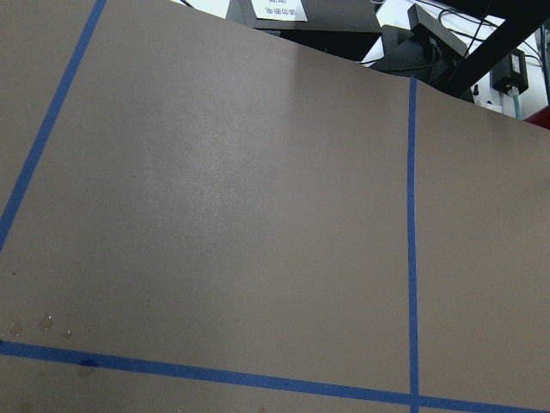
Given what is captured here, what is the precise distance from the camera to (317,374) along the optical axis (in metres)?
0.371

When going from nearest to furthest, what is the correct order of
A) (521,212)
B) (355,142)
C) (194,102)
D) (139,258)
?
(139,258) → (194,102) → (355,142) → (521,212)

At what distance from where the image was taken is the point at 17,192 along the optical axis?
1.140 feet

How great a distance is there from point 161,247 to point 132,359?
98 mm

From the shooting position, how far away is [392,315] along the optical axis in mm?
415

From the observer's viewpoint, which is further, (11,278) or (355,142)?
(355,142)

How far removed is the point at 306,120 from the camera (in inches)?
18.43

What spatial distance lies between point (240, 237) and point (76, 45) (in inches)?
10.37

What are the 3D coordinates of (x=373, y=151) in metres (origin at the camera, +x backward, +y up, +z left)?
(-0.482, 0.065, -0.119)

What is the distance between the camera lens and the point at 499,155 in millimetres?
547

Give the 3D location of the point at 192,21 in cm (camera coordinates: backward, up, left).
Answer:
(-46.7, 21.6, 9.8)

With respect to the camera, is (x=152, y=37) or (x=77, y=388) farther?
(x=152, y=37)

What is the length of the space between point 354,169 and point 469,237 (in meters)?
0.165

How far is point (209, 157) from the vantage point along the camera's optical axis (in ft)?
1.359

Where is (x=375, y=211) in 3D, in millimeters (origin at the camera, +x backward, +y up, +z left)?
(-454, -7, -115)

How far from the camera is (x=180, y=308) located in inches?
13.97

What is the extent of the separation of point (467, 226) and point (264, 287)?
273 millimetres

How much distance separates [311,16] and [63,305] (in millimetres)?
494

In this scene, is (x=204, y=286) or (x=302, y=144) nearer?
(x=204, y=286)

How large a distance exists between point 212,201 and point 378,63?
40.7 cm

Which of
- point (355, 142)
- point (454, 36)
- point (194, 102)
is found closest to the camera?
point (194, 102)

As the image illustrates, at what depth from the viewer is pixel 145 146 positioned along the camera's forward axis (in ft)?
1.305

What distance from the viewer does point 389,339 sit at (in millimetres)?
405
